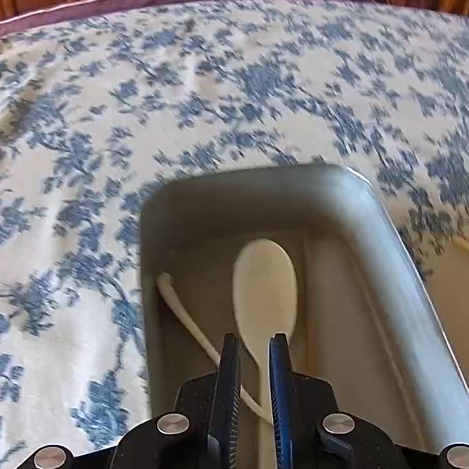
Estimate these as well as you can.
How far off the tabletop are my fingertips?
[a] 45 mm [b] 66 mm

[b]

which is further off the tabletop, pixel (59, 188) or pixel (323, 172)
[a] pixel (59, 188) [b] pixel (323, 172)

[b]

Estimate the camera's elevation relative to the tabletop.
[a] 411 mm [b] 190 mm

[b]

